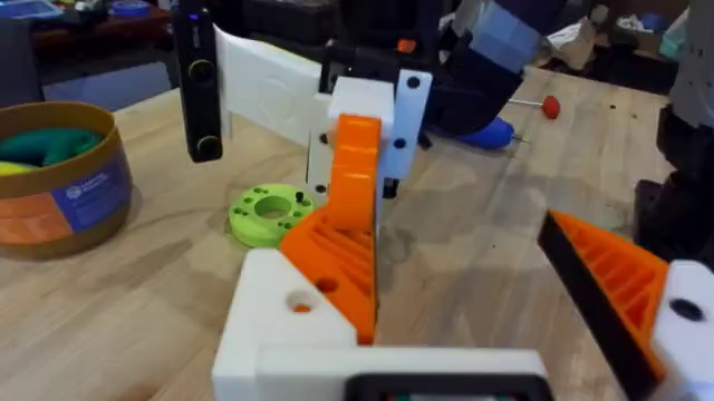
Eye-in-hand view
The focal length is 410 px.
How far is point [21, 113] from where the picture was taken? Roughly is fine. Somewhere near 40 centimetres.
How far is point [550, 204] from where the picture was taken? Roughly is fine. Somewhere near 49 centimetres.
How far is point [285, 294] from where the picture was taken? Roughly is fine. Somewhere near 14 centimetres.
How far is point [450, 253] from where the picture was taken? Roughly is fine. Somewhere near 41 centimetres.
